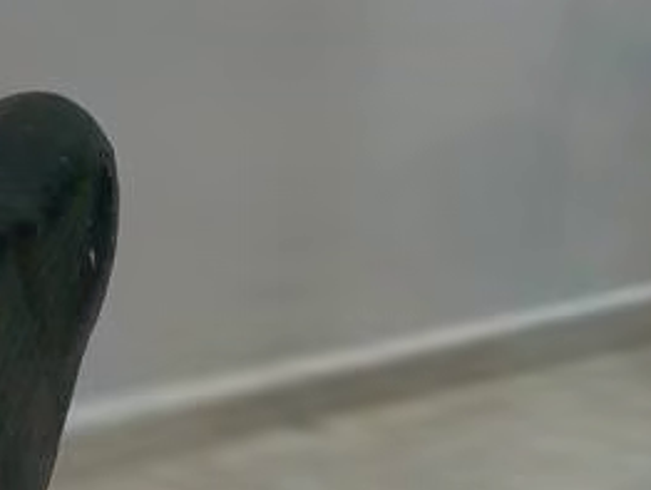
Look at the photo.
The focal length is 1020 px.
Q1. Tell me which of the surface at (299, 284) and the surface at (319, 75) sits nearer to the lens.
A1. That's the surface at (319, 75).

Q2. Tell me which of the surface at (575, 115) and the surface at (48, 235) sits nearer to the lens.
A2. That's the surface at (48, 235).

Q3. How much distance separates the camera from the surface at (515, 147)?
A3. Around 0.921 meters.

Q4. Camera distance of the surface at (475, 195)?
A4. Roughly 0.944 meters from the viewpoint.

